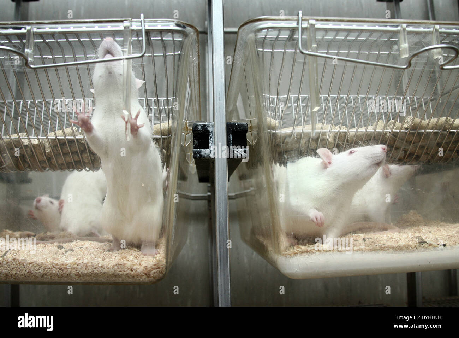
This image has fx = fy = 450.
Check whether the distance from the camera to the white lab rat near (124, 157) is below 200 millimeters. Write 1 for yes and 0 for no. 0
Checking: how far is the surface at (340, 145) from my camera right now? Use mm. Estimated at 490 millimeters.
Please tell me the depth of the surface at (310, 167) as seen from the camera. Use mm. Estimated at 480 millimeters.
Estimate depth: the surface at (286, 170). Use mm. It's about 469 millimeters away.
